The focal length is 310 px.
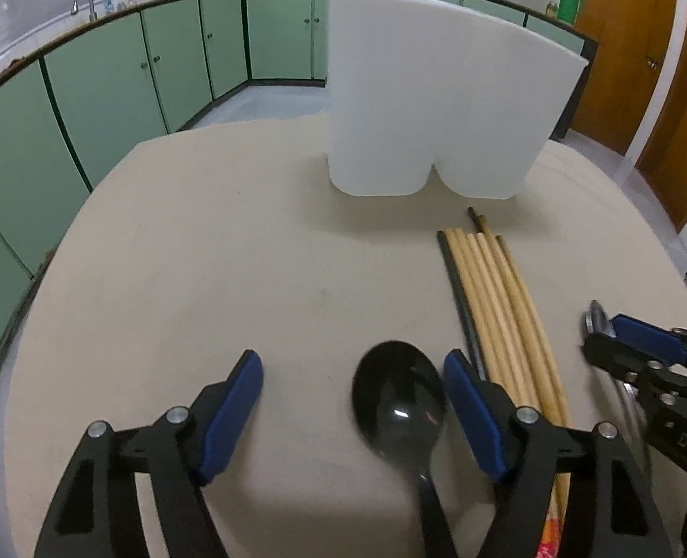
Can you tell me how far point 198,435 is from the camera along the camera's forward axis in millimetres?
71

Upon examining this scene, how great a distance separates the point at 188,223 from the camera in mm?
174

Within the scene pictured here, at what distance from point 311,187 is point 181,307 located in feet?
0.36

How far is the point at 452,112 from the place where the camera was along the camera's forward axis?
13.6 centimetres

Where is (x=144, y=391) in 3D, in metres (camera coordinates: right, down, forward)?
(-0.092, 0.051, 0.111)

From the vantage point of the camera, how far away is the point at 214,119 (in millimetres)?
1405

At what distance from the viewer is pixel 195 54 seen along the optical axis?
112.5 cm

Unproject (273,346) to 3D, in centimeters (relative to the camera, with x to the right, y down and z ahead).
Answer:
(-3.0, 2.9, 12.8)

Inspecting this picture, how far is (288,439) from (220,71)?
196.7cm

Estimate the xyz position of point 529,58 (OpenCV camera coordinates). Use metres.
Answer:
(0.089, -0.107, 0.097)

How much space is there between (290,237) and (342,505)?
0.13 m

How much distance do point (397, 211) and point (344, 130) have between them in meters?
0.06

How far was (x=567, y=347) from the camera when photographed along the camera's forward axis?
126 mm

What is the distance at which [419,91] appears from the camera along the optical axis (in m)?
0.12

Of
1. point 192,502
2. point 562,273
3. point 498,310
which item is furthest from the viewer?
point 562,273

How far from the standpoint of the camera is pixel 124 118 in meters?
0.90

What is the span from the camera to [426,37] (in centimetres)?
9.3

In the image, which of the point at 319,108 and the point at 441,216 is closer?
the point at 441,216

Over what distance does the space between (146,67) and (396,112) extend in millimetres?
1431

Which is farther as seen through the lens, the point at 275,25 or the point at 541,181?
the point at 275,25

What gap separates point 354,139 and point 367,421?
0.13 metres

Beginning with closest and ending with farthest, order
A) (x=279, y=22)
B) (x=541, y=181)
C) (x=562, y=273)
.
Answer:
1. (x=562, y=273)
2. (x=541, y=181)
3. (x=279, y=22)
